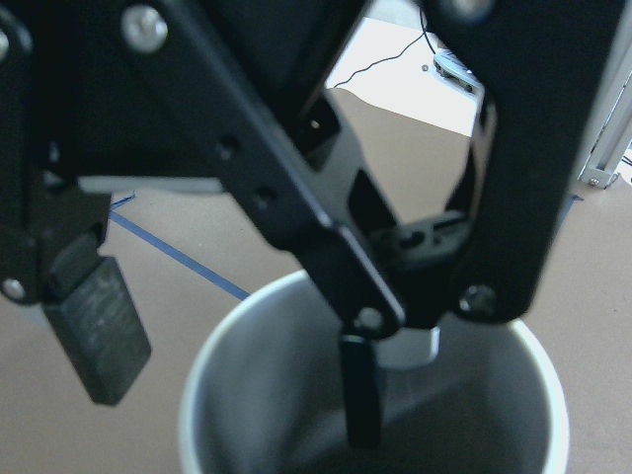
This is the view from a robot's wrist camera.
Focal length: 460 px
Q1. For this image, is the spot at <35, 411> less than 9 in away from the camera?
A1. No.

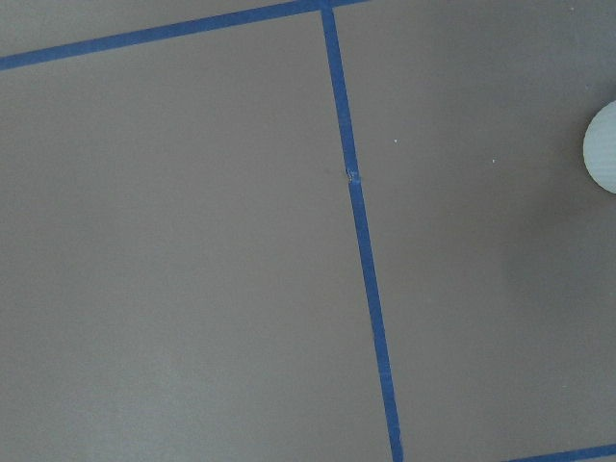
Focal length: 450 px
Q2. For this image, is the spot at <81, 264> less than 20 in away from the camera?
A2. Yes.

